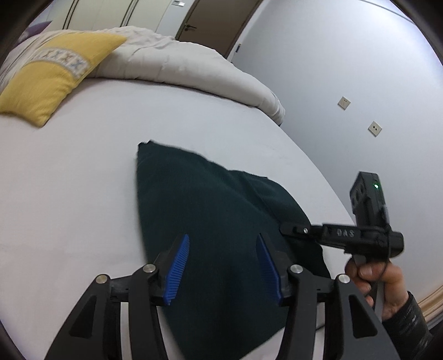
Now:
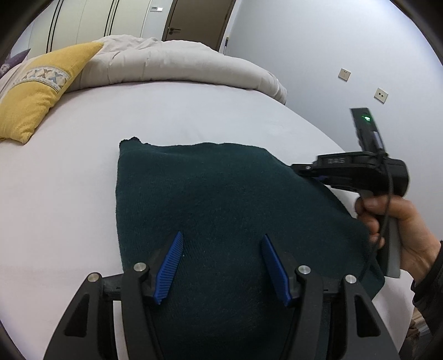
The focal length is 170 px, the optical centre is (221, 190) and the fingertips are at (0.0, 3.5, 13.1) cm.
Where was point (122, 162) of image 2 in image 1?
[140, 164]
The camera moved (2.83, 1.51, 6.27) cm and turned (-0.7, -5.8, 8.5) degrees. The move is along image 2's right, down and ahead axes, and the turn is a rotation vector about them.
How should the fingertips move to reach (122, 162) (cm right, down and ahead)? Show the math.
Match in image 1: (140, 164)
Lens distortion: too large to triangulate
Estimated depth ~ 16.1 cm
Right of the camera ~ -10.9 cm
Down from the camera ~ -3.1 cm
From the fingertips = (right, down, depth) - fingertips = (-10.9, -3.1, 16.1) - (0.0, 3.5, 13.1) = (-10.9, -6.6, 3.0) cm
Between the fingers? no
